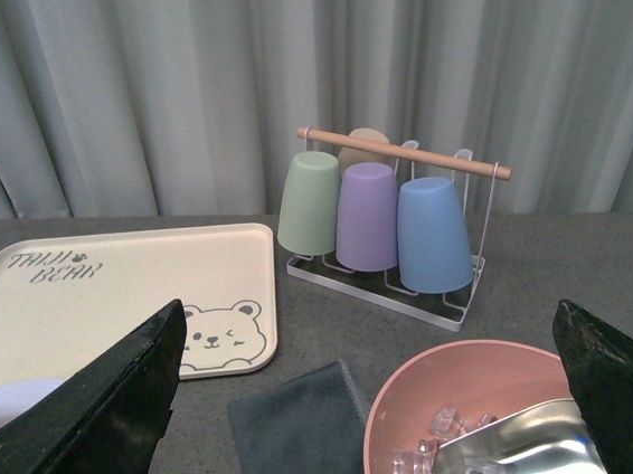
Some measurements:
What offset, measured in the gripper's frame, separates the fingertips from the pink bowl located at x=481, y=400? Answer in a sentence.
Answer:
Move 118 millimetres right, 242 millimetres down and 157 millimetres forward.
